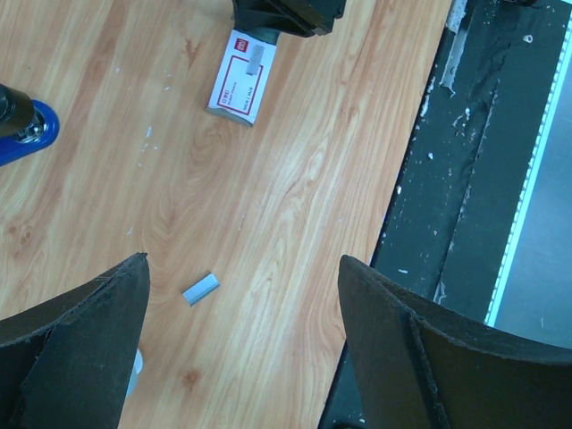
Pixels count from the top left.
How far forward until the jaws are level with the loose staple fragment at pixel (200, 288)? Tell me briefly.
The loose staple fragment at pixel (200, 288): 2.7 in.
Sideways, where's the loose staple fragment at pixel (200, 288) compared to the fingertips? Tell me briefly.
1.4 in left to line up with the loose staple fragment at pixel (200, 288).
